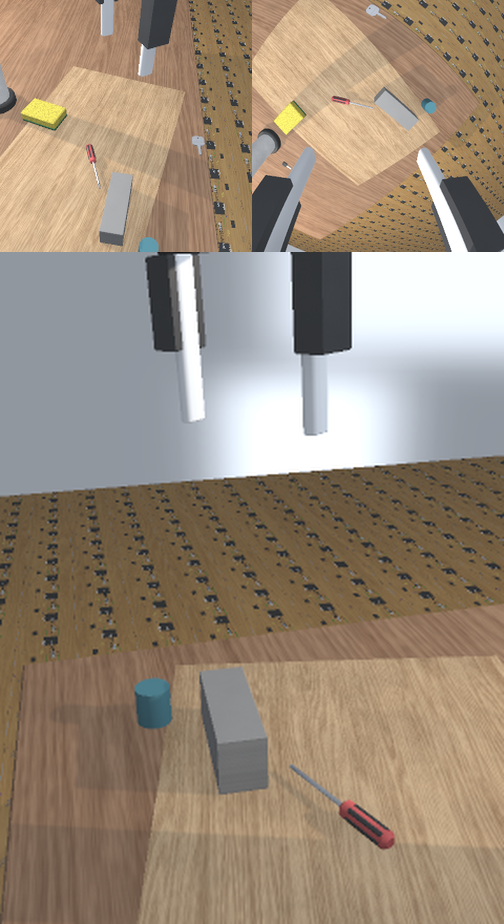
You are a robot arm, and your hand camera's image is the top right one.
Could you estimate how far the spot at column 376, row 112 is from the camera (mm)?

420 millimetres

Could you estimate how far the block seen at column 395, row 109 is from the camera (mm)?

366 millimetres

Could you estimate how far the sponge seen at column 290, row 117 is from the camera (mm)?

387 millimetres

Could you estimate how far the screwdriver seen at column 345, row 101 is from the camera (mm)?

389 millimetres

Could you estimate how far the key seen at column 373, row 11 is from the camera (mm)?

307 millimetres

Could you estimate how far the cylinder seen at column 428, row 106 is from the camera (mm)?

381 millimetres

